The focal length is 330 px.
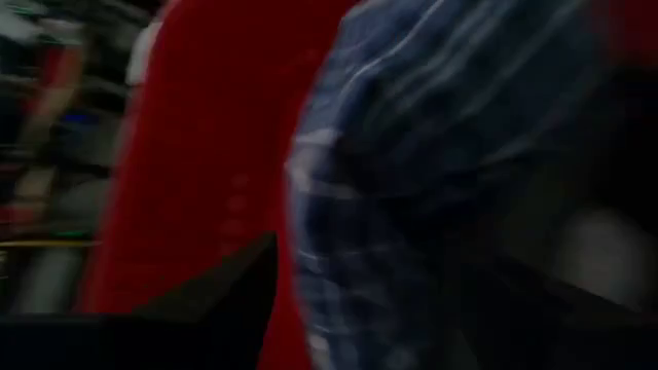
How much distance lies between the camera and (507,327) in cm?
7.3

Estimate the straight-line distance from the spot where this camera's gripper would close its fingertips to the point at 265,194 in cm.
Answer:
36.9

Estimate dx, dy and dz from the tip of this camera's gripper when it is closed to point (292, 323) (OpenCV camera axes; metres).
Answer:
(-0.056, 0.147, 0.294)

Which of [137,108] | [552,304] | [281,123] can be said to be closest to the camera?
[552,304]

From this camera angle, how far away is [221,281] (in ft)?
0.23

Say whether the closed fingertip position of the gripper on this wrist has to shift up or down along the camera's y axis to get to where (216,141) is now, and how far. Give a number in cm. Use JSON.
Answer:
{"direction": "up", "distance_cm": 7.7}

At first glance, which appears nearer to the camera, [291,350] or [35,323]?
[35,323]

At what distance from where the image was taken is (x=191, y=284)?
0.07m

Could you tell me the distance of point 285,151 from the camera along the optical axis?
1.581 feet

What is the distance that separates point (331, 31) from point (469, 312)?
34.2cm

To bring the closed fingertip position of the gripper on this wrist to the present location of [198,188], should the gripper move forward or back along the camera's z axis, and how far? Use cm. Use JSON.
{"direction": "forward", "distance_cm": 29.7}

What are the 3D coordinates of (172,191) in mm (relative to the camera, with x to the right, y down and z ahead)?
(-183, 6, 385)

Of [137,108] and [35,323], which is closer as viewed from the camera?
[35,323]

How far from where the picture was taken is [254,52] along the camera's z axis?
0.41m

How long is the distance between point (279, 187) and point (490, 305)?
40.8cm

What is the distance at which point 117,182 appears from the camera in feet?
1.17

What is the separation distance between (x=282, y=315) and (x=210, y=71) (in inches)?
12.54

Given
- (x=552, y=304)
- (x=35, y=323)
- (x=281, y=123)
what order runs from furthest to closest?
1. (x=281, y=123)
2. (x=552, y=304)
3. (x=35, y=323)

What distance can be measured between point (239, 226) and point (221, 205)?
37 mm

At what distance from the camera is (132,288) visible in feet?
1.14

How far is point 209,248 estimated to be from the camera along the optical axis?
0.41 metres

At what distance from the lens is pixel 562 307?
6.0 centimetres

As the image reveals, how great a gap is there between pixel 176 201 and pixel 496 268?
0.38 meters

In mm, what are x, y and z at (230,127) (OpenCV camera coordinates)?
(-131, -78, 441)

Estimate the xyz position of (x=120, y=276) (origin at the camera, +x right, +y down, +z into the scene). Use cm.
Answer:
(-21.7, 9.4, 34.3)

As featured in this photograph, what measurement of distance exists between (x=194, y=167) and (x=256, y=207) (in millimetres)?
97

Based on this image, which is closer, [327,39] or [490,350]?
[490,350]
